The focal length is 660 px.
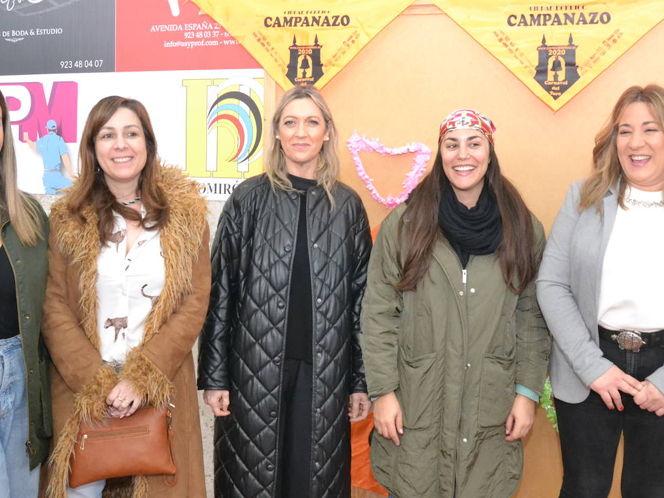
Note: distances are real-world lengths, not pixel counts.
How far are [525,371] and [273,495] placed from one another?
35.9 inches

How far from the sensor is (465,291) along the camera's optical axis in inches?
79.7

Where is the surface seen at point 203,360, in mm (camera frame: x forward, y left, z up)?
(2183, 435, -378)

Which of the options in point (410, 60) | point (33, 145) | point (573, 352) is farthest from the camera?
point (33, 145)

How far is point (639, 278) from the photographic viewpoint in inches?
79.8

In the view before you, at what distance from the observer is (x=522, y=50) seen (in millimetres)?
2686

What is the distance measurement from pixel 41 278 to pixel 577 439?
1.73 metres

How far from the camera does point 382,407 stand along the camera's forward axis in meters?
2.07

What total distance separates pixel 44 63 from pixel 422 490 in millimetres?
2738

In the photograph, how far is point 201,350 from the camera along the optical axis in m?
2.20

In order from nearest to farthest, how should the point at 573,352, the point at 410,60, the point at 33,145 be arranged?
the point at 573,352 → the point at 410,60 → the point at 33,145

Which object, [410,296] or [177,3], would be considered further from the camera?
[177,3]

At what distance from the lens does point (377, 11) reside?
2.80 m

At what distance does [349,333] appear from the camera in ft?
7.21

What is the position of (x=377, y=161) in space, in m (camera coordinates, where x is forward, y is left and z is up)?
(2.87, -0.20, 0.38)

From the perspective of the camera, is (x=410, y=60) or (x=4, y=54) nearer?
(x=410, y=60)

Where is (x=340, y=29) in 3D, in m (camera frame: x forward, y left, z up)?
(2.83, -0.03, 0.94)

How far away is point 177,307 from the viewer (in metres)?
2.04

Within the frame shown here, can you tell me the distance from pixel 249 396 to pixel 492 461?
2.63 feet

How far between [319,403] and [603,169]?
1.20 m

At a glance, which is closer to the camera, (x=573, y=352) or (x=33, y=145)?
(x=573, y=352)

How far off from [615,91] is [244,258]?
1619mm

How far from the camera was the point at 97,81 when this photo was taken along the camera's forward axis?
127 inches
